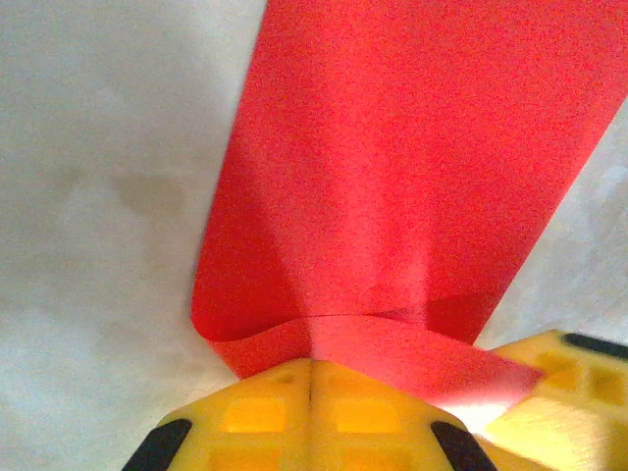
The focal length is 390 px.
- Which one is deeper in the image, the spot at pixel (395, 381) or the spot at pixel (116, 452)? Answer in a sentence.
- Comparing the spot at pixel (116, 452) with the spot at pixel (395, 381), the object at greater depth is the spot at pixel (395, 381).
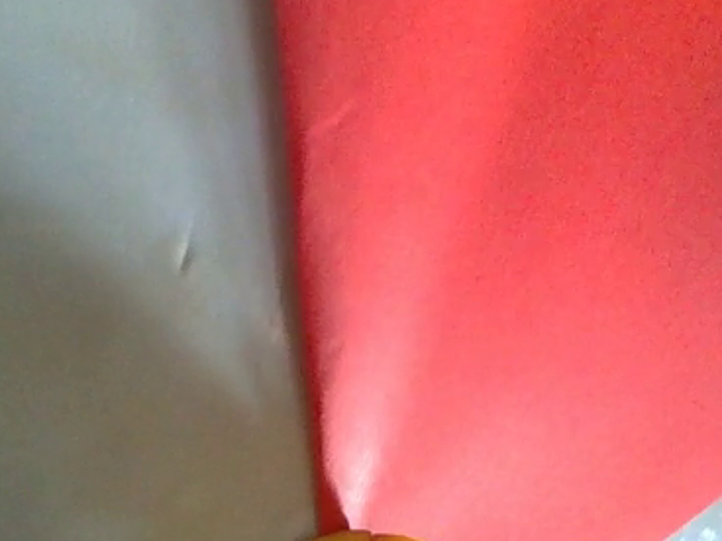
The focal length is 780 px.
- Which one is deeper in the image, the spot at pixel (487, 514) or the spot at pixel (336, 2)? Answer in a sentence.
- Comparing the spot at pixel (336, 2) with the spot at pixel (487, 514), the object at greater depth is the spot at pixel (487, 514).
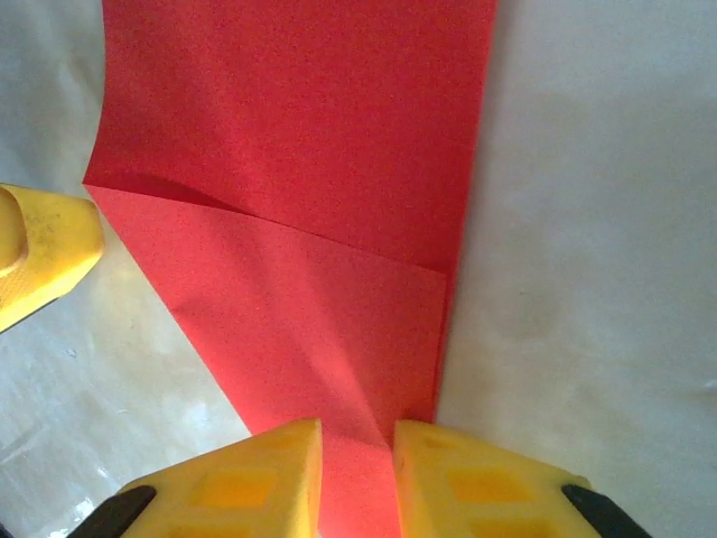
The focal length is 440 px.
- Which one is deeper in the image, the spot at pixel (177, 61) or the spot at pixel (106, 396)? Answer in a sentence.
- Comparing the spot at pixel (106, 396) with the spot at pixel (177, 61), the object at greater depth is the spot at pixel (106, 396).
